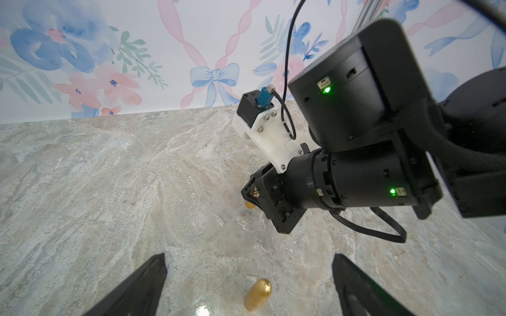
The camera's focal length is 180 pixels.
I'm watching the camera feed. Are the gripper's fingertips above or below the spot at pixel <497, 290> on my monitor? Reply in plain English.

The gripper's fingertips appear above the spot at pixel <497, 290> in the image.

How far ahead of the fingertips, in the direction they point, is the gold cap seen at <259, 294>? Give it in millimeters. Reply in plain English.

40 millimeters ahead.

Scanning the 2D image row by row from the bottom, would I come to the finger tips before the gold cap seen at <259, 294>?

No.

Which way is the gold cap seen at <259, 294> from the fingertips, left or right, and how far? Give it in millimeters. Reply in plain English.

Best guess: 10 millimeters to the right.

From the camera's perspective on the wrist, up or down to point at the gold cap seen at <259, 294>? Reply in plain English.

I'd say down.

